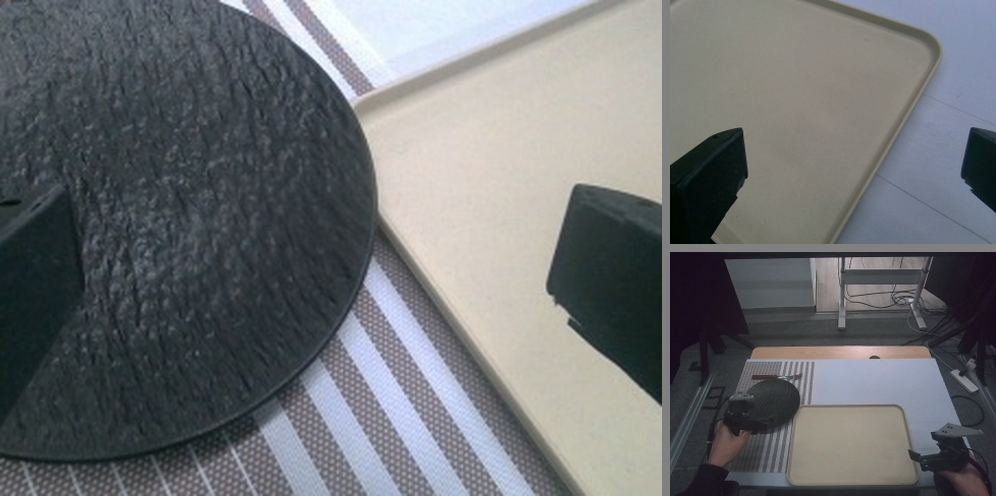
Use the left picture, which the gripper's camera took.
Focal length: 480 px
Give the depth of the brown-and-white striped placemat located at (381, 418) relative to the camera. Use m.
I'd estimate 0.186 metres.

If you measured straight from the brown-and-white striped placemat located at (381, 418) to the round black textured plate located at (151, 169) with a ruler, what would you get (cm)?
14.0 centimetres

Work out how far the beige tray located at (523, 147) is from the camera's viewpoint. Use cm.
About 25.8 centimetres from the camera.

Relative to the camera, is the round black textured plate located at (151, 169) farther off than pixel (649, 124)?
No.

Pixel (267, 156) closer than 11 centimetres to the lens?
No.

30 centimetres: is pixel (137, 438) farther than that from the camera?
No.

